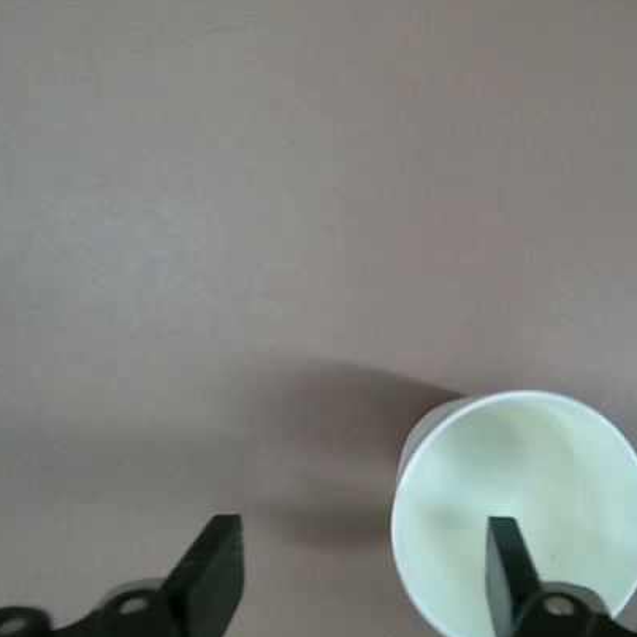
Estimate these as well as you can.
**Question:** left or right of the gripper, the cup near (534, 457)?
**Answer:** Right for the cup near (534, 457).

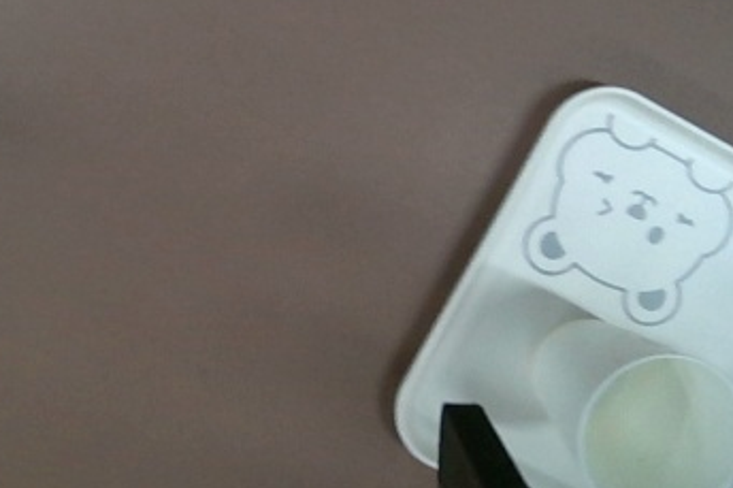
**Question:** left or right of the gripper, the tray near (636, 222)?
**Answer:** Right for the tray near (636, 222).

